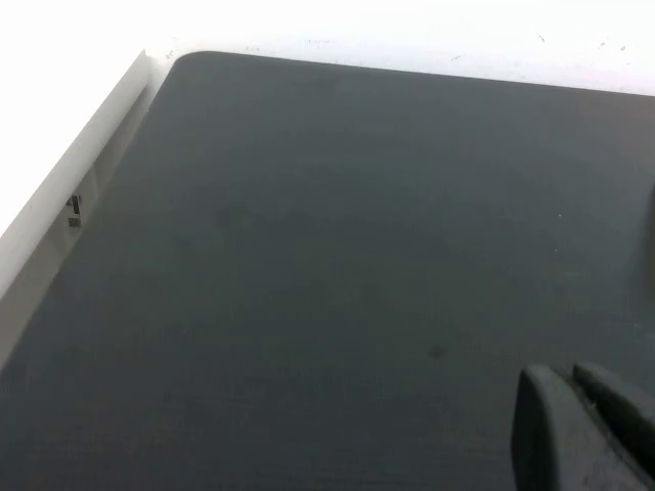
Work out which of pixel [360, 287] and the white ledge at [72, 174] is closer to the camera. Use a full sentence.
Answer: Comparing pixel [360, 287] with the white ledge at [72, 174], the nearer to the camera is pixel [360, 287].
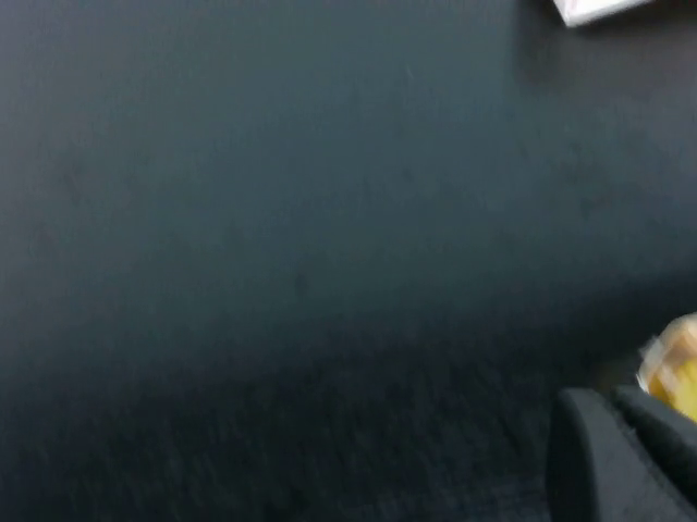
Work out which of pixel [345, 436] and pixel [199, 233] is closer to the camera. Use a full sentence.
Answer: Comparing pixel [345, 436] with pixel [199, 233], the nearer to the camera is pixel [345, 436].
